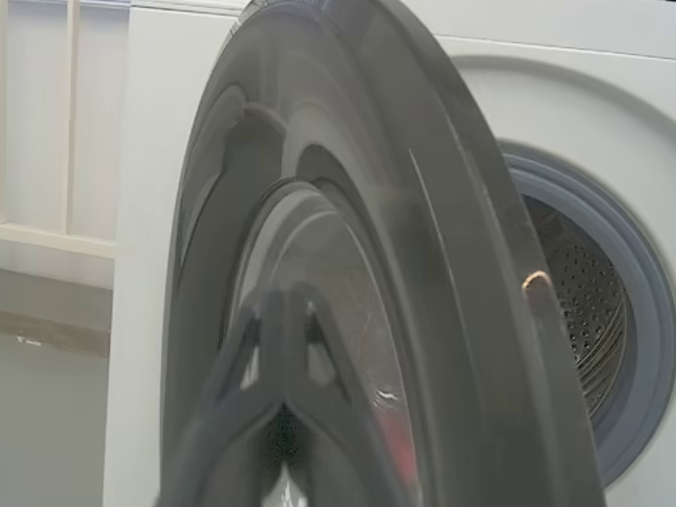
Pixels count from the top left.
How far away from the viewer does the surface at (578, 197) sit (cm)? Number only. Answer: 48.4
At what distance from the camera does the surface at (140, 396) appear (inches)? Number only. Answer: 21.9
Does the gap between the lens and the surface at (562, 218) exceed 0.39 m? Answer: yes
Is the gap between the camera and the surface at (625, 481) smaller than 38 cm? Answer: no
